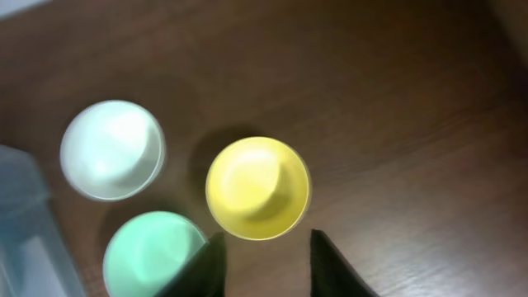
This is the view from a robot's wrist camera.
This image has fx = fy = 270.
depth of the white bowl seen at (112, 145): 35.8 cm
the yellow bowl seen at (257, 184) width, estimated: 12.9 cm
distance from camera to the cup seen at (158, 239): 34.4 cm
